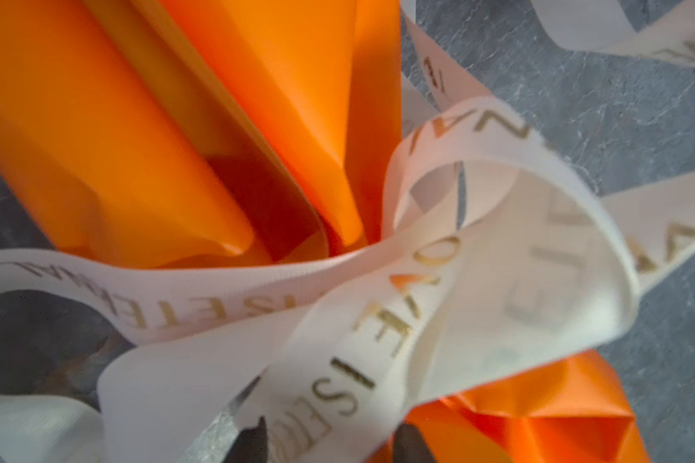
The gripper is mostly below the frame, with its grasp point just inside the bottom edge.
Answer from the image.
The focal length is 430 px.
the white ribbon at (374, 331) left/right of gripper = Right.
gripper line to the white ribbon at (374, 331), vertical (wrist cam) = Up 1.4 inches.
